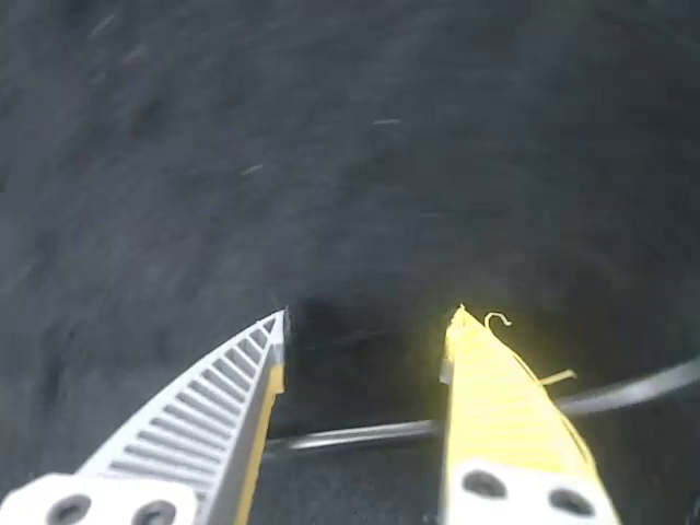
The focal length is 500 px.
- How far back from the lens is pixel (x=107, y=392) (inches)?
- 5.2 in.
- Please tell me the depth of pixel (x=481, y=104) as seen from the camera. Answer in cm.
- 11.6 cm.
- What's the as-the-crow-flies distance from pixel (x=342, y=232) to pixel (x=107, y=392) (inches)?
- 3.0 in.
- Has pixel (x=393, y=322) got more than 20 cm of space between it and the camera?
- Nope.
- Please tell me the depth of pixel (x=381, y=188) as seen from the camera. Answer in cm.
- 12.0 cm.
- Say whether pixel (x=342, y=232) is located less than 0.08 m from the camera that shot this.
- Nope.
